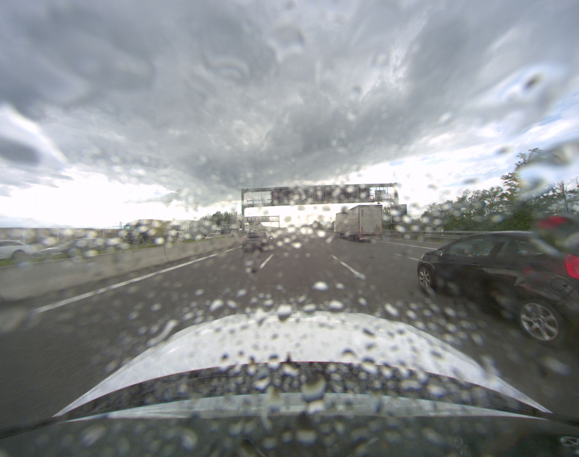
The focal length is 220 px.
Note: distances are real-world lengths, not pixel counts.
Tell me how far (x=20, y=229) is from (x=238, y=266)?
43.5 meters

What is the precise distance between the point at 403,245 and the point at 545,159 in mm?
29171

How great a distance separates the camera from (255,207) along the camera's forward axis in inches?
1501

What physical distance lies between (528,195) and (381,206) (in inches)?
823

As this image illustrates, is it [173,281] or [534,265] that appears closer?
[534,265]

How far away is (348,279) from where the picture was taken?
6692mm

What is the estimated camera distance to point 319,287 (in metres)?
5.88

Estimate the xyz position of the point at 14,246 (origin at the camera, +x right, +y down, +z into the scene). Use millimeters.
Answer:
(-19971, 1279, 16570)

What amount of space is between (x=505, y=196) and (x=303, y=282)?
146 feet

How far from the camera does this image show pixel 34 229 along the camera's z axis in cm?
3469

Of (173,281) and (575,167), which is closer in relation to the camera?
(173,281)

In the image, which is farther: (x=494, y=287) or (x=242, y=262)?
(x=242, y=262)

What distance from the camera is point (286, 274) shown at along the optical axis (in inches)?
296

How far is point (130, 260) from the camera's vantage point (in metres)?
8.65

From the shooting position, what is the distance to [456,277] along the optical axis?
430cm

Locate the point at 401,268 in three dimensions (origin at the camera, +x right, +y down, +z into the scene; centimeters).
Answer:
(418, 147, 812)

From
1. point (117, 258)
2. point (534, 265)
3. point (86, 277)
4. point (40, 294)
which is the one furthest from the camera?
point (117, 258)

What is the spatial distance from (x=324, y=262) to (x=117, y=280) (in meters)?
7.59

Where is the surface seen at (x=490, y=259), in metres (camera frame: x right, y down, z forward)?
(3.27, 0.50, 3.53)

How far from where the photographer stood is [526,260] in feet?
10.7

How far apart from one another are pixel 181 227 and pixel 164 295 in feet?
133

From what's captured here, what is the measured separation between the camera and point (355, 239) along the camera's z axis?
2546 cm

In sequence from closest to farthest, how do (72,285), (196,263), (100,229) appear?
(72,285) < (196,263) < (100,229)
